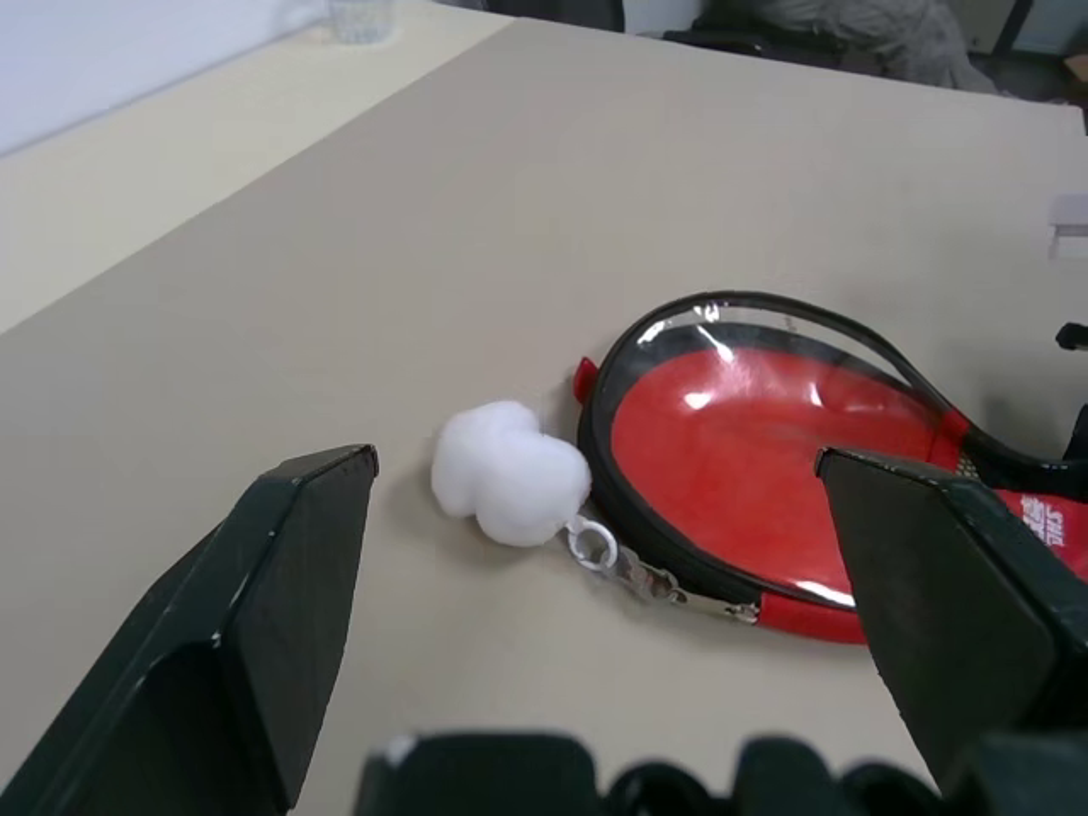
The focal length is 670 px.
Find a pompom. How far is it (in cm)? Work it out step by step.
Location: (500, 471)
Edge pixels: (442, 432), (574, 516)
Span in the image = sqrt((574 - 442)^2 + (516 - 432)^2) = 156 px
Actual span ≈ 5.9 cm
Distance = focal length * actual span / span in the image = 670 * 5.9 / 156 = 25.3 cm
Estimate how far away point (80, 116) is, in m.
0.55
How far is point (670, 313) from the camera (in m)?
0.33
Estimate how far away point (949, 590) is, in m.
0.07
